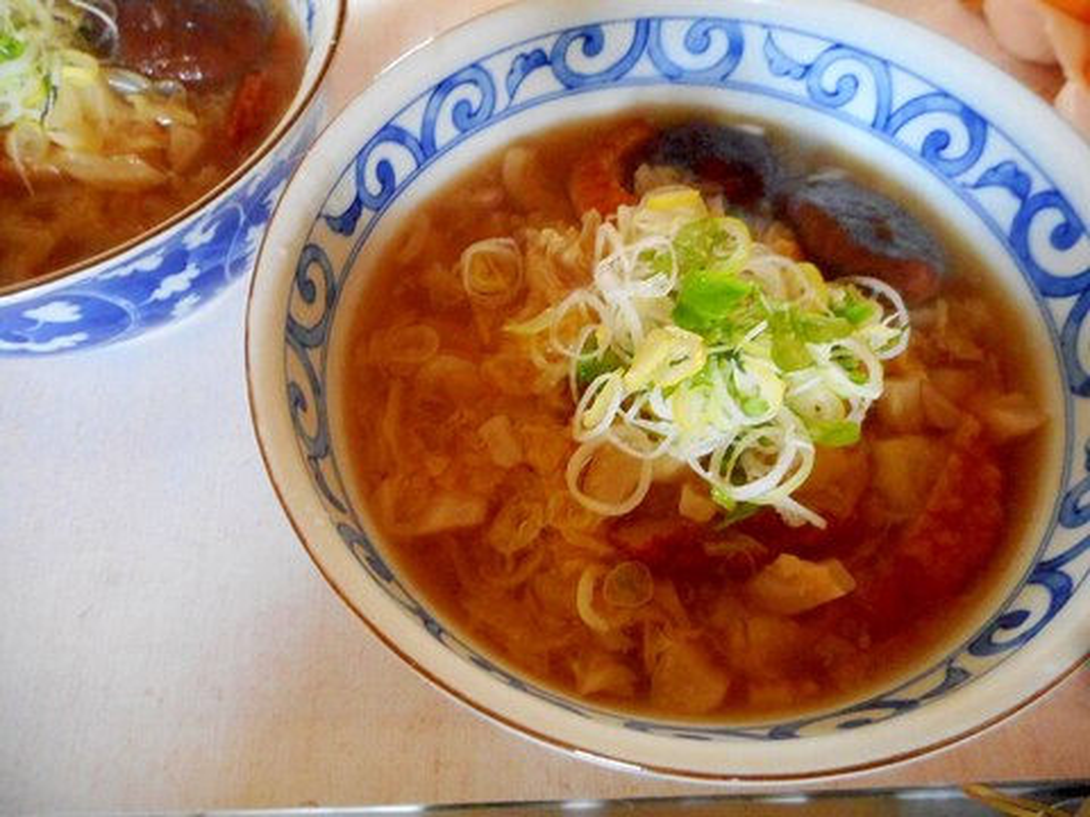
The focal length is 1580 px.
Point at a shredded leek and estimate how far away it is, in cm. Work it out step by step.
Pixel: (718, 355)
Edges: (509, 327), (868, 405)
Apparent size = sqrt((868 - 509)^2 + (405 - 327)^2) = 367 px
True size: about 7.6 cm
Distance from the camera = focal length * true size / apparent size = 1580 * 7.6 / 367 = 32.7 cm
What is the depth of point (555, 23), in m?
0.364
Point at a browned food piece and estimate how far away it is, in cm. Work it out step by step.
Pixel: (864, 237)
Edges: (786, 194), (941, 278)
Apparent size = sqrt((941 - 786)^2 + (278 - 194)^2) = 176 px
True size: about 4.0 cm
Distance from the camera = focal length * true size / apparent size = 1580 * 4.0 / 176 = 35.9 cm
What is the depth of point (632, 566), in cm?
32.6
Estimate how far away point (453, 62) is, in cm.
35.1
